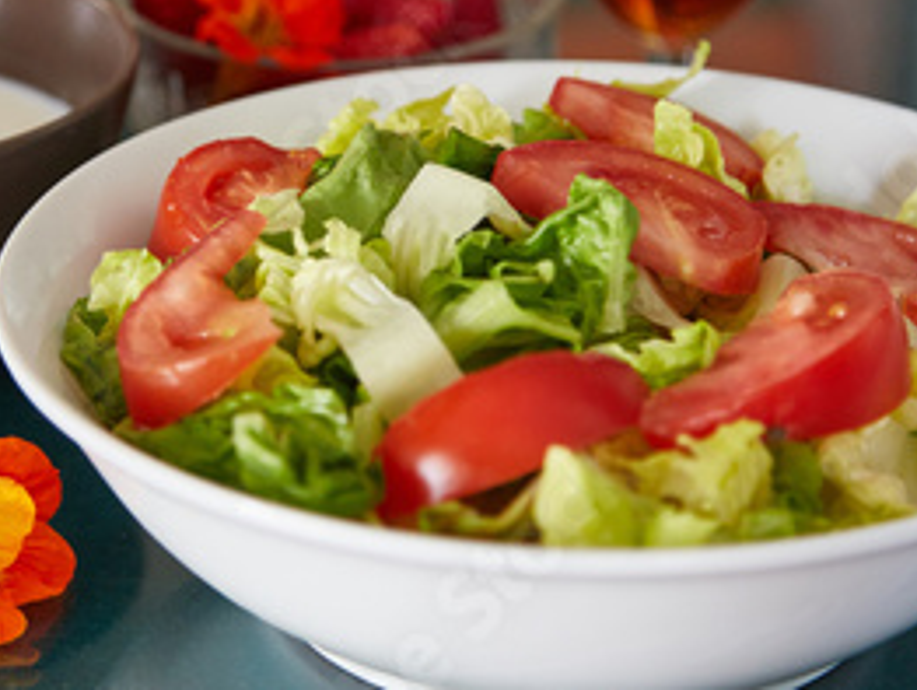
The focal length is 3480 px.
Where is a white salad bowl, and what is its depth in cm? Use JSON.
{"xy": [603, 590], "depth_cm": 63.1}
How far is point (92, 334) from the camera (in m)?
0.720
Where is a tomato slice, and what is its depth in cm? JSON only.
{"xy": [663, 204], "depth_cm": 72.4}
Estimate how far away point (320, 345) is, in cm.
69.6
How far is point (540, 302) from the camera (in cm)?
70.2
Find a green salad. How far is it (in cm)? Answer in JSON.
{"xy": [568, 330], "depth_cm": 69.2}
